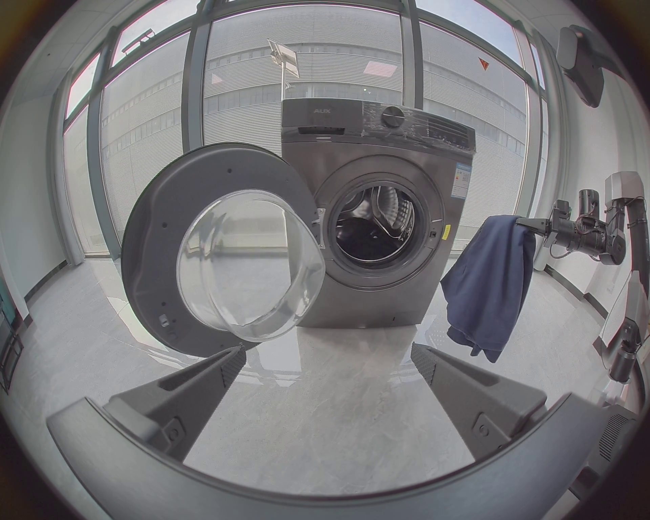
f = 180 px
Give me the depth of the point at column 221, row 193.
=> About 243 millimetres
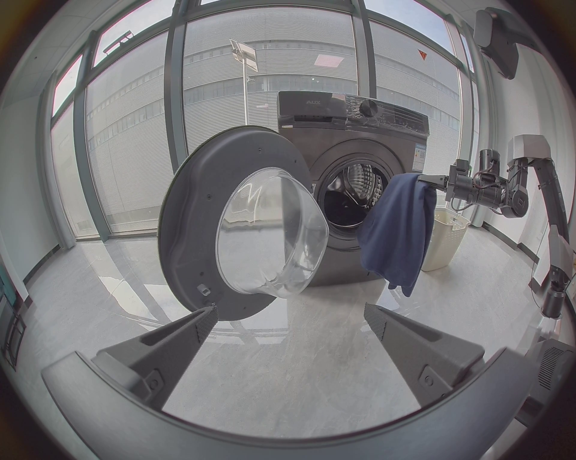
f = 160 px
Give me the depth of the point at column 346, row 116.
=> About 402 millimetres
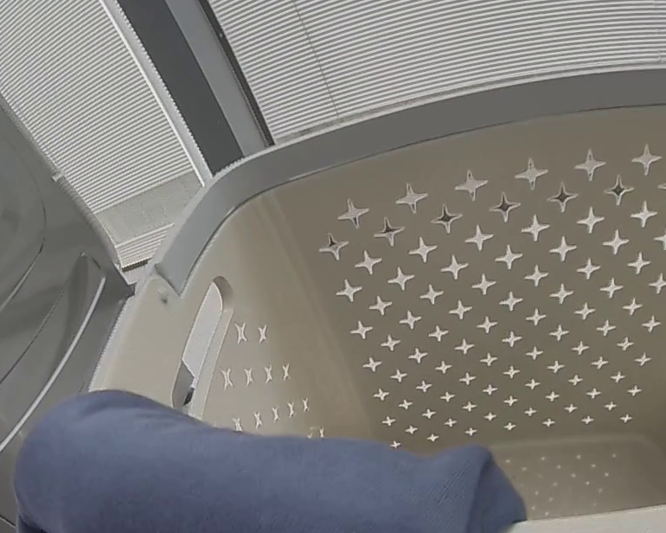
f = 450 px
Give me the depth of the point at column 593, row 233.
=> About 316 millimetres
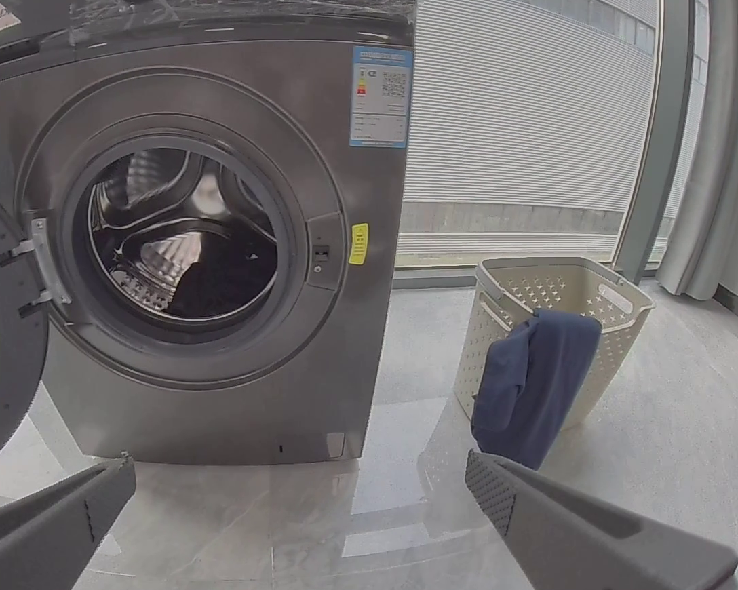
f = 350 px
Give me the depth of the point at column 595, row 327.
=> About 577 millimetres
